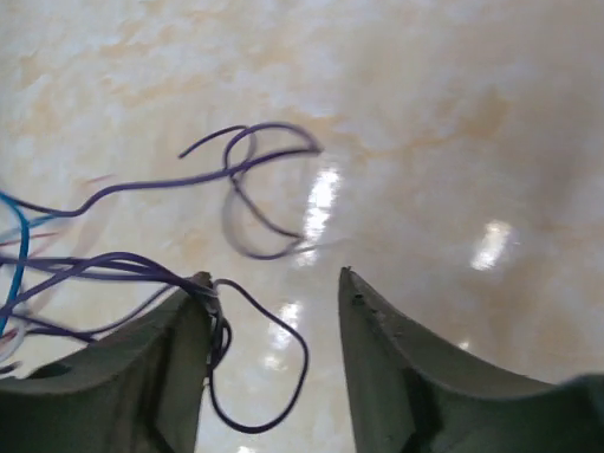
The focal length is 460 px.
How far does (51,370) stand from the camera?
0.237ft

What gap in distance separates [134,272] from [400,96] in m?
0.187

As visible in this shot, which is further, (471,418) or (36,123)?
(36,123)

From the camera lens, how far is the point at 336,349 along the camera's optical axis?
0.207 m

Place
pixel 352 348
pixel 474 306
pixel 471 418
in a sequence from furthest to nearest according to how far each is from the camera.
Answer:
pixel 474 306
pixel 352 348
pixel 471 418

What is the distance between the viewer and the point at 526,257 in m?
0.168

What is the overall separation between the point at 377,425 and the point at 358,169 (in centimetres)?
12.8

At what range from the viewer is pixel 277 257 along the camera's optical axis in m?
0.226

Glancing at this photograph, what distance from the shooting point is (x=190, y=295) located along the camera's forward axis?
115 mm

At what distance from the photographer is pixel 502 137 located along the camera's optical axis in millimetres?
173

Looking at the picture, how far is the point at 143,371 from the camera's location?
74mm

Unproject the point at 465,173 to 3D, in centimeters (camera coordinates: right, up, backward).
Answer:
(6.3, 2.1, -18.0)

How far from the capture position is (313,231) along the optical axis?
21.5 cm

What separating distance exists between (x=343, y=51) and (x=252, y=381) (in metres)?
0.164

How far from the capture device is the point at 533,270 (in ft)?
0.547

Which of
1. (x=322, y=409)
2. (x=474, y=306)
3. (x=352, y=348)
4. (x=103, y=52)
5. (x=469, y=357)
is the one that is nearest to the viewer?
(x=469, y=357)

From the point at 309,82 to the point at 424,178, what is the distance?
0.243ft

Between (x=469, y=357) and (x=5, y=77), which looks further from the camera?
(x=5, y=77)

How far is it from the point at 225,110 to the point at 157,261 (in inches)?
3.80

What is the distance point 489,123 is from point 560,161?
0.028 m

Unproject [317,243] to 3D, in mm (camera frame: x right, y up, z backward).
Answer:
(7, -8, -214)

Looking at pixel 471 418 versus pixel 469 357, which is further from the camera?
pixel 469 357

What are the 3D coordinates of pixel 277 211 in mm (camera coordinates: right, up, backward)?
(-12, 8, -227)
